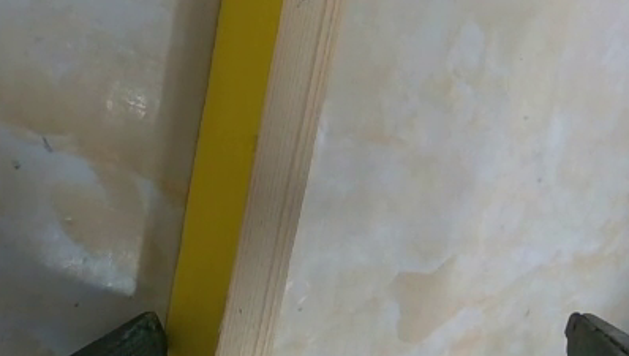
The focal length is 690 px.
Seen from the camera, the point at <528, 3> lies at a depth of 21.0 cm.
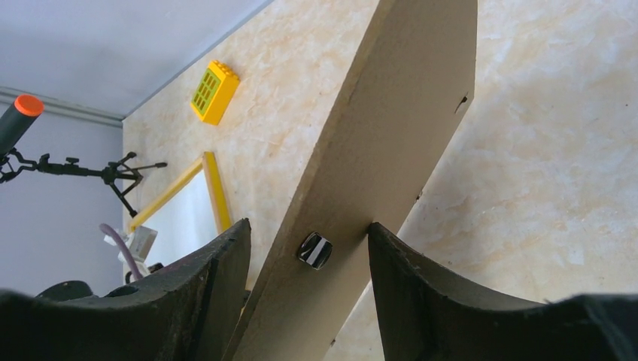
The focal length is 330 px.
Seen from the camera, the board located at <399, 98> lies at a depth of 12.5 cm.
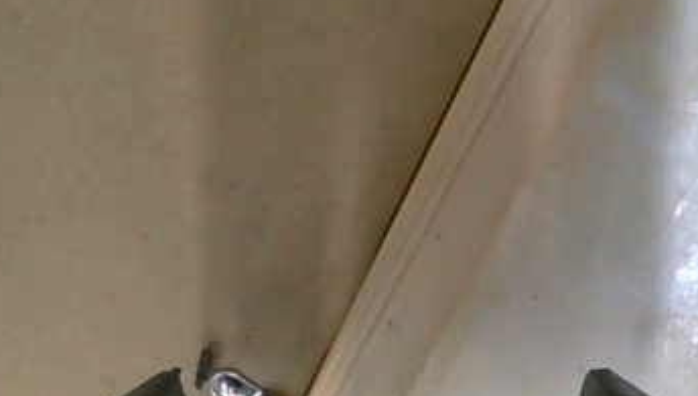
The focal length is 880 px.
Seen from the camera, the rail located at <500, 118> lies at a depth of 14.8 cm.
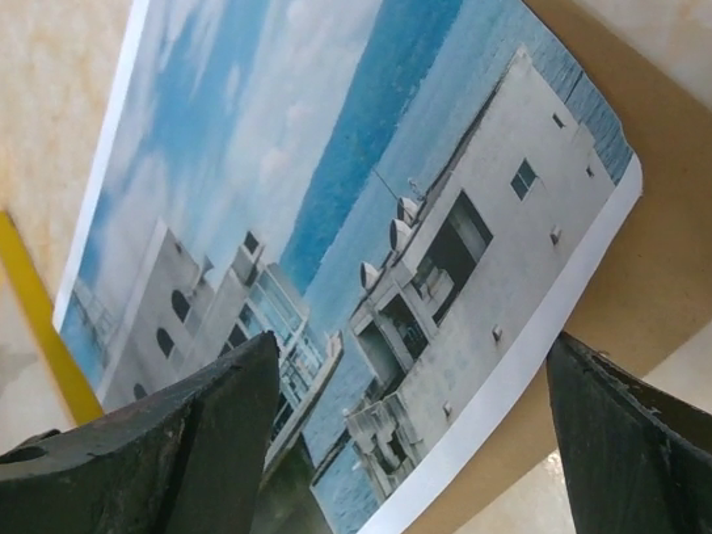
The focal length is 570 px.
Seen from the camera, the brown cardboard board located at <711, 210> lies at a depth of 14.8 cm.
